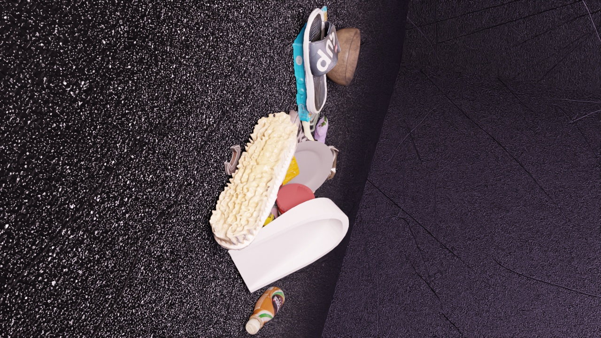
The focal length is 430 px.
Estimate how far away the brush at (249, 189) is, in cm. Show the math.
Opposite edges: (282, 112), (226, 249)
Actual size parallel to the image plane ≈ 26.1 cm
Apparent size = √((282 - 226)² + (249 - 112)²) = 148 px
Distance = focal length × actual size / apparent size = 430 × 26.1 / 148 = 75.8 cm
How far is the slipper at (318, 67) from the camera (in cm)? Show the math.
Opposite edges: (315, 8), (319, 112)
Actual size parallel to the image plane ≈ 23.2 cm
Apparent size = √((319 - 315)² + (112 - 8)²) = 104 px
Distance = focal length × actual size / apparent size = 430 × 23.2 / 104 = 95.9 cm
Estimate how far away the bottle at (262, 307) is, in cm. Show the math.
Opposite edges: (280, 288), (247, 332)
Actual size parallel to the image plane ≈ 14.0 cm
Apparent size = √((280 - 247)² + (332 - 288)²) = 55 px
Distance = focal length × actual size / apparent size = 430 × 14.0 / 55 = 109.5 cm
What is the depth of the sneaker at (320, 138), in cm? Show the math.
Opposite edges: (312, 116), (332, 177)
Actual size parallel to the image plane ≈ 15.4 cm
Apparent size = √((332 - 312)² + (177 - 116)²) = 64 px
Distance = focal length × actual size / apparent size = 430 × 15.4 / 64 = 103.5 cm
